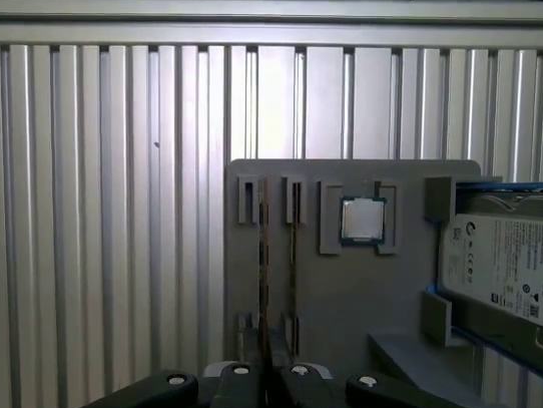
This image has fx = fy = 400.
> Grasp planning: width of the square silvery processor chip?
3.4 cm
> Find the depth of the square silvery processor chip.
30.7 cm
